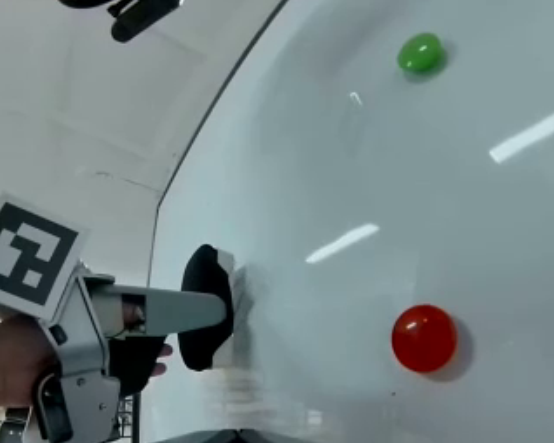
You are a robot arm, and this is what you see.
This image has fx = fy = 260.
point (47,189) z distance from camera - 3.11 meters.
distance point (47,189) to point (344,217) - 4.50 meters.
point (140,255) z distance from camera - 3.85 meters.
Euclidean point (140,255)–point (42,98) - 2.59 meters.
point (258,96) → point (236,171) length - 0.11 meters.
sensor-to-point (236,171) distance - 0.34 meters.
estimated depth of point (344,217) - 0.17 meters.
